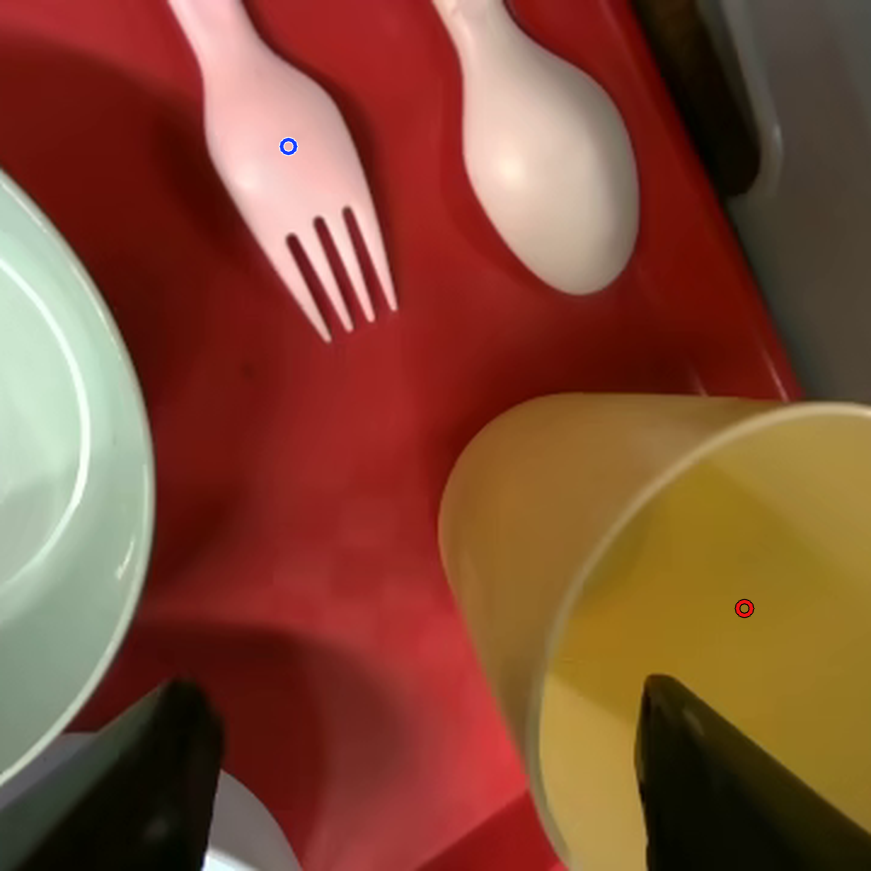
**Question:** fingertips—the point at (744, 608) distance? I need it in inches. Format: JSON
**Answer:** {"value_in": 3}

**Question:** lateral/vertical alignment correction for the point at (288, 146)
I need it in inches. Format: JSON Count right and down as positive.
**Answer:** {"right_in": -1, "down_in": -2}

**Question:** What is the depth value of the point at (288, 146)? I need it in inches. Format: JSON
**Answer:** {"value_in": 6}

